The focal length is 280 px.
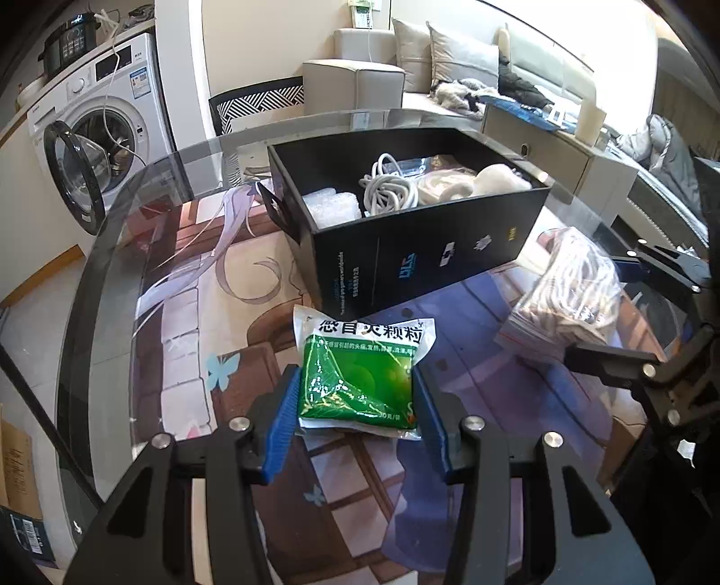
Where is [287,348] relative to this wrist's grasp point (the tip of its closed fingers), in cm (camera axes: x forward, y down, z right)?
(2.7, -0.6, -4.1)

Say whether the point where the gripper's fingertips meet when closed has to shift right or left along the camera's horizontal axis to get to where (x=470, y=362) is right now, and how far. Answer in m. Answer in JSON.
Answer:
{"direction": "right", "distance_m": 0.068}

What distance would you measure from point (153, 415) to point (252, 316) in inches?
3.73

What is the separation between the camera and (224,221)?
235mm

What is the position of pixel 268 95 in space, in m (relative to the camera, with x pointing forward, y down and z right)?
(1.148, -1.113, -0.487)

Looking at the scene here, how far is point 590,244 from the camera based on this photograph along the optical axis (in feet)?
0.452

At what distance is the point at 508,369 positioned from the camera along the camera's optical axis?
0.150 meters

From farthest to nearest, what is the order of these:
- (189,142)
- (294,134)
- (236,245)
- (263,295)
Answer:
(189,142)
(294,134)
(236,245)
(263,295)

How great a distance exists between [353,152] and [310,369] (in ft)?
0.567

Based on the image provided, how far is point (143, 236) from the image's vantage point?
0.228 m

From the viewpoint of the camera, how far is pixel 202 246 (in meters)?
0.213

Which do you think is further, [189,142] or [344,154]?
[189,142]

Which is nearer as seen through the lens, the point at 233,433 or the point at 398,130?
the point at 233,433

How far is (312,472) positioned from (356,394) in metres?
0.050

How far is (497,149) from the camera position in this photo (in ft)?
1.311

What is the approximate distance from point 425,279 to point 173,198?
1.040 ft

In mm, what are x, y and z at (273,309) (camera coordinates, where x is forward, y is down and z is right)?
(174, 7, -55)

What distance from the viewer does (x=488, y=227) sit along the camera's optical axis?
0.515 feet

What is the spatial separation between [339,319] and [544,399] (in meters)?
0.139

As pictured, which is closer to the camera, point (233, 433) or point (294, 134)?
point (233, 433)

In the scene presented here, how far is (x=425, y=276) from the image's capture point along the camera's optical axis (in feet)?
0.547

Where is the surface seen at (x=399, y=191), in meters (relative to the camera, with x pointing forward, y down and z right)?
(0.147, -0.061, 0.024)

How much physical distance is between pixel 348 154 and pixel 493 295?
157mm

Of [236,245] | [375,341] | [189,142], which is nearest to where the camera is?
[375,341]

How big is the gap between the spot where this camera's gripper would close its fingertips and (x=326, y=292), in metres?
0.042

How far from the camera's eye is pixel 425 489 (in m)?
0.109

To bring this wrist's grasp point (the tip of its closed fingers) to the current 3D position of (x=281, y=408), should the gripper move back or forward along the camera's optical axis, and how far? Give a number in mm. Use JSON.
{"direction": "back", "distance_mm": 43}
